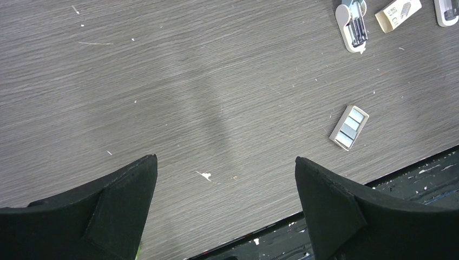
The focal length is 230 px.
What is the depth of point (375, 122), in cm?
34.3
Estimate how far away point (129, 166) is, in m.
0.118
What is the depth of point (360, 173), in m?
0.347
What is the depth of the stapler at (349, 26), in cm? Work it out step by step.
Physical size ≈ 3.3 cm
Edges: (339, 27), (365, 26)
Size in the image = √((365 - 339)² + (27 - 26)²) = 26 px
Depth = focal length × physical size / size in the image = 230 × 3.3 / 26 = 29.2 cm
